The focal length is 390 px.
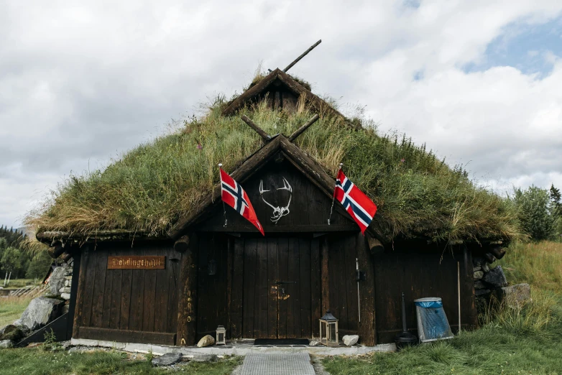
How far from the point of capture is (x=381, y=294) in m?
7.01

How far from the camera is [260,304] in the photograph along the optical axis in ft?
24.3

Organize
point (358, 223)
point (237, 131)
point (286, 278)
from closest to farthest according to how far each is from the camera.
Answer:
point (358, 223) → point (286, 278) → point (237, 131)

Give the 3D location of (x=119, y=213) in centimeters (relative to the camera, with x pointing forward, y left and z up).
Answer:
(711, 294, -48)

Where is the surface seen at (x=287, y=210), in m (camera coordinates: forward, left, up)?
(7.07, -0.12, -0.41)

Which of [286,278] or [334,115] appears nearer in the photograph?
[286,278]

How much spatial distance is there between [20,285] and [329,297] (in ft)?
145

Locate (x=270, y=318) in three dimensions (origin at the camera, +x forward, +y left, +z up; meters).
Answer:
(7.37, 0.20, -2.48)

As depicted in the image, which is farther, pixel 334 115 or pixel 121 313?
pixel 334 115

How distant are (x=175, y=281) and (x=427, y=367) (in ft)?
14.2

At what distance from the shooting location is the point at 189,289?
678cm

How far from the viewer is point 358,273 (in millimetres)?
6871

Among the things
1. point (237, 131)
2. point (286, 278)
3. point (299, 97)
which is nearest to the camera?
point (286, 278)

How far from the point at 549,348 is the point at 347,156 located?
4.90 metres

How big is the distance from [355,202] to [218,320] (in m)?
3.35

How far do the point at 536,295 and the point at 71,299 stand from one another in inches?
411

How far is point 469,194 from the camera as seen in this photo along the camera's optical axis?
811 cm

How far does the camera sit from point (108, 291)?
294 inches

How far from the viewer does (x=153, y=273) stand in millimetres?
7223

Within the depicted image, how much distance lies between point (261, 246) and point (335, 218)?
1.59m

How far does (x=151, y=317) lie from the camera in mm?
7051

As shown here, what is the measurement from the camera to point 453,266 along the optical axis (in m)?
7.42

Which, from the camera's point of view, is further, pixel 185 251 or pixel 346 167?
pixel 346 167
